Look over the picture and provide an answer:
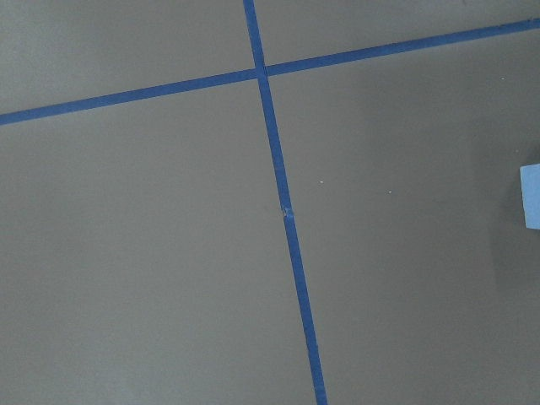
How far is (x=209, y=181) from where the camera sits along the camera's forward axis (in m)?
0.37

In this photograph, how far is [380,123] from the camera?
37.7cm

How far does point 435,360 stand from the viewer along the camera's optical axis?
37.3 cm

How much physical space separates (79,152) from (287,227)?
0.686ft

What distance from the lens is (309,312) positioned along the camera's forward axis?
372 millimetres

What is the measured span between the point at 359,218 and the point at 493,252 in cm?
13.3

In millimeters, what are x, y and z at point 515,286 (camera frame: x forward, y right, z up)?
(375, 234, -78)

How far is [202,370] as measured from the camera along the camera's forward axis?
1.212ft

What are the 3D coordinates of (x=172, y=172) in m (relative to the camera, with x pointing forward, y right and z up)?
(0.372, -0.093, 0.031)

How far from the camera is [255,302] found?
371 millimetres

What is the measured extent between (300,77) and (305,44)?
3.2 cm

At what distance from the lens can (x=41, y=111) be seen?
37.1cm

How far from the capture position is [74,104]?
0.37m

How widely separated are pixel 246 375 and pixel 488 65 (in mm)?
378

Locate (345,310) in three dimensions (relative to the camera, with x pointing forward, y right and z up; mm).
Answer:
(373, 71, -101)

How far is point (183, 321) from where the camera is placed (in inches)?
14.57

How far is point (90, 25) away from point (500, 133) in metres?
0.41

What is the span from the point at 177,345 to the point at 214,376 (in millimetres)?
46
